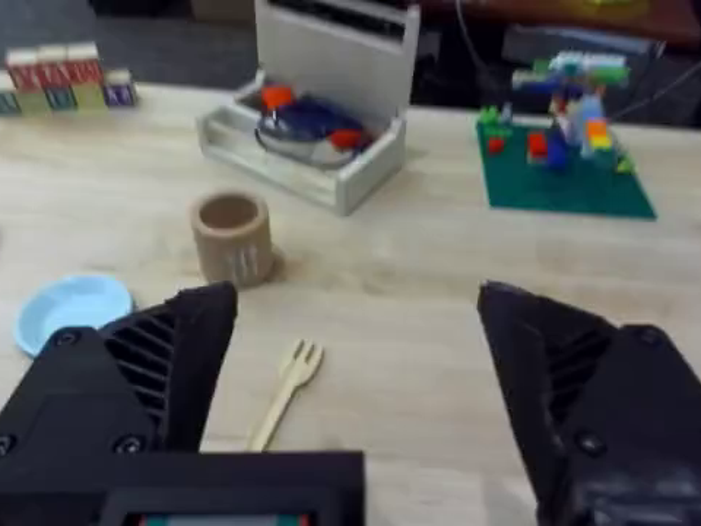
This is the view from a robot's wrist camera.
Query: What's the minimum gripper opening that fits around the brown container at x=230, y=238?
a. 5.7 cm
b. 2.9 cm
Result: a
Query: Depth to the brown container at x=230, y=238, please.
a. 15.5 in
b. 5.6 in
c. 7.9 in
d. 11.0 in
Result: a
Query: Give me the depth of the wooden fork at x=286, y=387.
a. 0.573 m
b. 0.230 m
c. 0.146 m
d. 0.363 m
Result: d
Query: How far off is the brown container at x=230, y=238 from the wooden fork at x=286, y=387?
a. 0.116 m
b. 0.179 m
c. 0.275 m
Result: a
